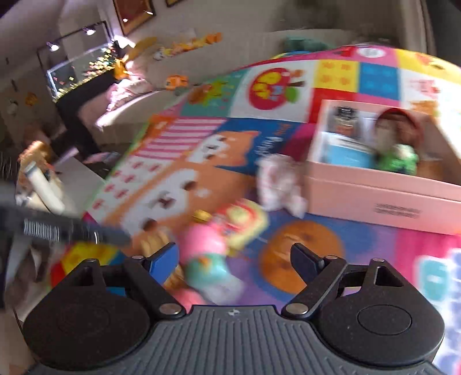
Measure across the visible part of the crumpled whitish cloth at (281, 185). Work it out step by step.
True span ~ 6.4 cm
Edges: (281, 154), (281, 208)
Span in the image = 208 - 154 = 54 px
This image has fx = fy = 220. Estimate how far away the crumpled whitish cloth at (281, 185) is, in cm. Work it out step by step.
Distance from the camera = focal length * true span / span in the image = 220 * 6.4 / 54 = 26.1 cm
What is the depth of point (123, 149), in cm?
143.5
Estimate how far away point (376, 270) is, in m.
0.072
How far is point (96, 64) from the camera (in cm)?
182.3
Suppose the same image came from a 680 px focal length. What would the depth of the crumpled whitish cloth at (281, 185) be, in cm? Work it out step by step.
Distance from the camera = focal length * true span / span in the image = 680 * 6.4 / 54 = 80.6 cm
